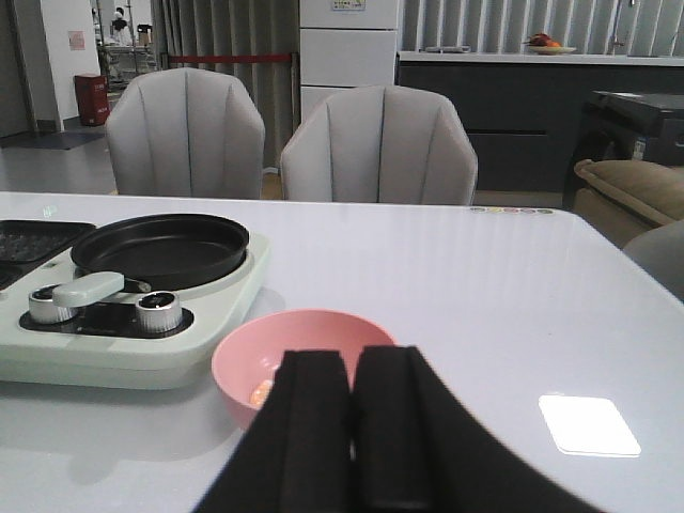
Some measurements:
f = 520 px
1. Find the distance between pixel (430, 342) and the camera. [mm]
It's roughly 501 mm from the lens.
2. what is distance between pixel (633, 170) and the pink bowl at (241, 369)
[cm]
Best guess: 142.4 cm.
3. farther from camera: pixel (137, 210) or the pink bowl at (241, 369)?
That would be pixel (137, 210).
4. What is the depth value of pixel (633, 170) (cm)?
Depth: 146.4 cm.
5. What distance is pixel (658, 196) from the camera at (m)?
It's about 1.307 m away.
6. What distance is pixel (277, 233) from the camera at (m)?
Roughly 0.769 m from the viewpoint.
